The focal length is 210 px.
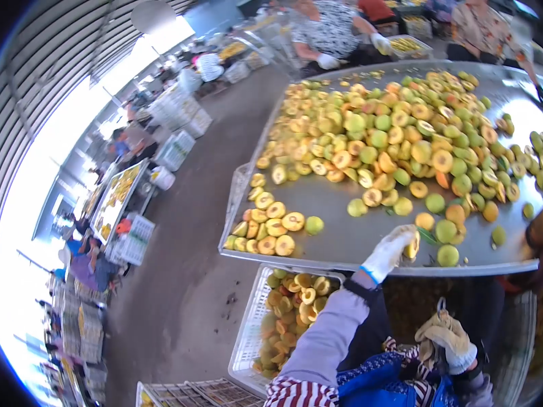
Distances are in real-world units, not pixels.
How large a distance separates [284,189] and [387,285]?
1.874 ft

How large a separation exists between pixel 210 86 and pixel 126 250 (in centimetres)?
398.7

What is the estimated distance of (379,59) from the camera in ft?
3.244

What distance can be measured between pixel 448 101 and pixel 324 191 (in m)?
0.615

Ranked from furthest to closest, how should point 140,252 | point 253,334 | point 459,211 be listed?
point 140,252, point 253,334, point 459,211

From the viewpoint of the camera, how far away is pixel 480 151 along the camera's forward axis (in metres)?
0.372

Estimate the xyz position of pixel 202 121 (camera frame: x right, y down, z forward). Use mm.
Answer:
(-987, -1154, 2671)

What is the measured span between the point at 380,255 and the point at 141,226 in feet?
7.463

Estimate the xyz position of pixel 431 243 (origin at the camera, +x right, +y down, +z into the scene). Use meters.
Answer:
(0.428, 0.110, 0.430)

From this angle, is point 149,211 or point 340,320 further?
point 149,211

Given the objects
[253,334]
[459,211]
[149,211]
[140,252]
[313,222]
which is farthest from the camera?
[149,211]

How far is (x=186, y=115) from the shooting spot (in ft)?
8.133

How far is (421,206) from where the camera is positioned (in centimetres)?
49.4

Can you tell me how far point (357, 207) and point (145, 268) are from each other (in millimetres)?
2152

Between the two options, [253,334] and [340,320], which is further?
[253,334]

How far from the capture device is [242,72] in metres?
3.362

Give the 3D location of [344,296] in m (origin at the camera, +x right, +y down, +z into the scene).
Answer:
(0.131, 0.172, 0.335)

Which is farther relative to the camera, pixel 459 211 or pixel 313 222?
pixel 313 222

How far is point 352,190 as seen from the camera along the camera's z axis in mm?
665

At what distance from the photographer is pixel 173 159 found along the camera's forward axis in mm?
2412

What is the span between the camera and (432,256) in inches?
16.18

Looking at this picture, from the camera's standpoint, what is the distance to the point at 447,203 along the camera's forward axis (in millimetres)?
430

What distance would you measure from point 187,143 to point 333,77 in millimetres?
2151
